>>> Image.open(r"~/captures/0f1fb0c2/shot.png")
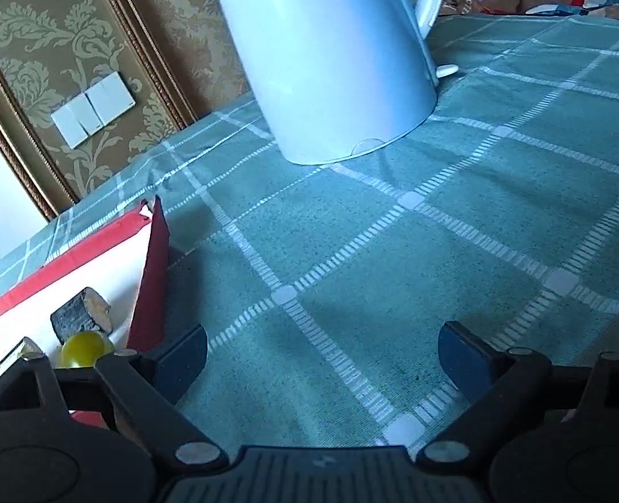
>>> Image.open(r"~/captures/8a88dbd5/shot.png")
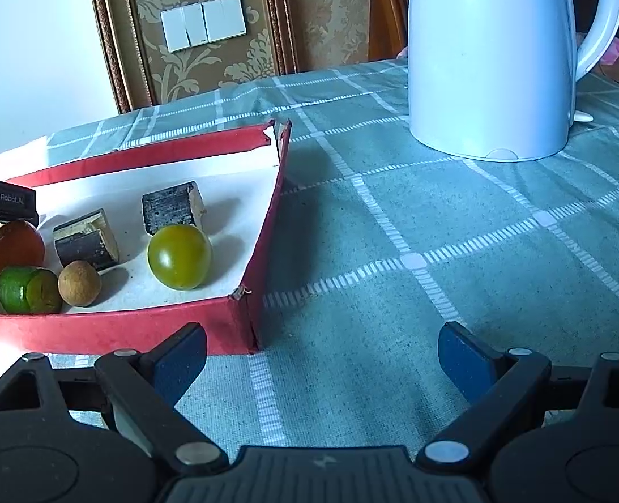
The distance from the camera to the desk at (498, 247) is 8.6 inches.
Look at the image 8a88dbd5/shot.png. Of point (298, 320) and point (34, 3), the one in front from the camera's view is point (298, 320).
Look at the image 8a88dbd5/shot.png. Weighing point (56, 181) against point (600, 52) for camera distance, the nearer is point (600, 52).
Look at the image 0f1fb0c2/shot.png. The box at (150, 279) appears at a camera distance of 9.5 inches.
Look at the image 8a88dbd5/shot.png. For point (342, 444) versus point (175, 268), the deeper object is point (175, 268).
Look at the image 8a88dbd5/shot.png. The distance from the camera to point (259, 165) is 12.6 inches.
